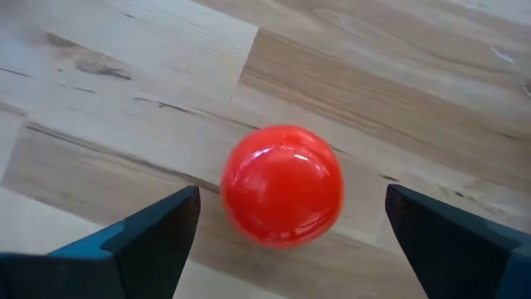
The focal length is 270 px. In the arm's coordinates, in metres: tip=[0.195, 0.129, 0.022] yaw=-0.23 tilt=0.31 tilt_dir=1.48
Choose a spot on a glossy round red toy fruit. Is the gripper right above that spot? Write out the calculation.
Glossy round red toy fruit: pixel (282, 184)
Spot straight below the gripper: (295, 194)
Offset right in the image: about -0.005 m
Offset up in the image: about 0.005 m
Image right, in the arm's axes = (cos(yaw), sin(yaw)) = (cos(-0.23), sin(-0.23)) = (0.974, -0.228)
Image up, in the arm's axes = (-sin(yaw), cos(yaw)) = (0.228, 0.974)
Move = offset right * image right + offset up * image up = -0.005 * (0.974, -0.228) + 0.005 * (0.228, 0.974) = (-0.004, 0.006) m
Goal = tip + move = (0.195, 0.129) + (-0.004, 0.006) = (0.191, 0.135) m
Length of the move = sqrt((-0.004)^2 + 0.006^2) = 0.007 m
Lined up (within 0.02 m)? 0.007 < 0.02, so yes
